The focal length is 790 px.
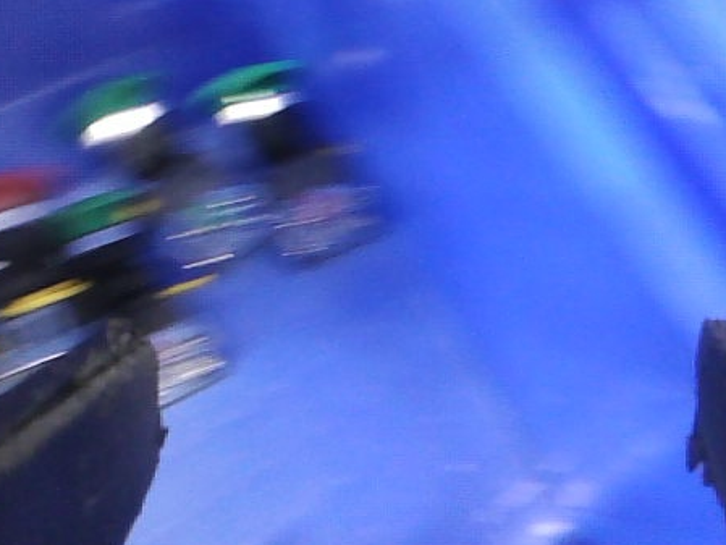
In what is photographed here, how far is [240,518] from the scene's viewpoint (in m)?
0.306

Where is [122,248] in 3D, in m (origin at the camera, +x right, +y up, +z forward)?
(-0.085, 0.009, 0.292)

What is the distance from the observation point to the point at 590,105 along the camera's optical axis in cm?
20.7

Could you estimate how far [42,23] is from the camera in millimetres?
283

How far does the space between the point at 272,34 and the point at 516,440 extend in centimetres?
19.3

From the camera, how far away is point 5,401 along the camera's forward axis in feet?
0.310

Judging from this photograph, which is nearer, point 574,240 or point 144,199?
point 574,240

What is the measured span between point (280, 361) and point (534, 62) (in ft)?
0.536

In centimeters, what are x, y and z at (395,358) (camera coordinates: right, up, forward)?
(1.3, -3.5, 32.9)

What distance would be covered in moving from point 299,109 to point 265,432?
0.422 ft

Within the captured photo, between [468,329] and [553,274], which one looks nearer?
[553,274]

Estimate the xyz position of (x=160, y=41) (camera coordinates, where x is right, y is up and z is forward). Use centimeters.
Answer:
(-8.2, 9.4, 32.6)

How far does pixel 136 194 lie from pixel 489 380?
0.516 ft

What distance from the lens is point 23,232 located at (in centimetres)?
28.3

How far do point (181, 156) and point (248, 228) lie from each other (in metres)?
0.038

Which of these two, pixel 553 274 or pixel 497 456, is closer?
pixel 553 274

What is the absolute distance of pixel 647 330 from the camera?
0.736 ft

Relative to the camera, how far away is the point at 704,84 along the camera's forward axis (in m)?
0.220

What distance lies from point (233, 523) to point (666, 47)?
0.727ft

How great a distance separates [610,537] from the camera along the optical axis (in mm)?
320

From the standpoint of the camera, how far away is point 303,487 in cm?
31.2
